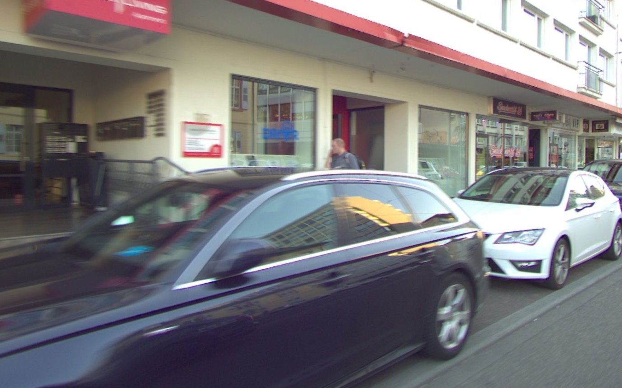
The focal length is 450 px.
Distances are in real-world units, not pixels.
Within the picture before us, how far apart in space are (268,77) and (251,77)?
346 millimetres

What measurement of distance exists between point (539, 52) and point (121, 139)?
14.4 metres

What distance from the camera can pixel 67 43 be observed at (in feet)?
17.6

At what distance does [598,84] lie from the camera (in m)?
20.6

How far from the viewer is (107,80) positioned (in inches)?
325

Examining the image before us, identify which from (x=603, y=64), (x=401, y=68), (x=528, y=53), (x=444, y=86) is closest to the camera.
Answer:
(x=401, y=68)

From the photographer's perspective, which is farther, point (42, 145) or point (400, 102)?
point (400, 102)

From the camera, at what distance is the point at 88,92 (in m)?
8.91

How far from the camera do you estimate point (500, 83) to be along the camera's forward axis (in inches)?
460

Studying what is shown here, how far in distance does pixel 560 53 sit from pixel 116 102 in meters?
16.8

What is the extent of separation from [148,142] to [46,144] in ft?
8.96

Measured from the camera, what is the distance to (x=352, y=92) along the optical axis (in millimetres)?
9461

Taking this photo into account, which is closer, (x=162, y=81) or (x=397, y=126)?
(x=162, y=81)

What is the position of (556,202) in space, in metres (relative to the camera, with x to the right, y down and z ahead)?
(3.20, 0.10, 5.99)

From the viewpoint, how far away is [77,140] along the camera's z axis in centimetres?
861

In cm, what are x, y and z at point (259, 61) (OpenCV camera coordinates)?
(-87, -215, 739)

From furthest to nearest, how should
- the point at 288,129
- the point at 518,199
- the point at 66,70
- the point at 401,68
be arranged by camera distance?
the point at 401,68, the point at 66,70, the point at 288,129, the point at 518,199

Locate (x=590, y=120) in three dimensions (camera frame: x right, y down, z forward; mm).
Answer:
(11747, -2989, 19128)

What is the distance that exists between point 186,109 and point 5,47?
2.33 m

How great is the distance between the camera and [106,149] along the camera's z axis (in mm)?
8411

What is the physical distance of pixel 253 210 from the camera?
11.9 feet

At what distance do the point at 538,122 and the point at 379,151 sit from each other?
7.03 metres

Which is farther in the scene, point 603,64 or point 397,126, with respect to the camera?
point 603,64
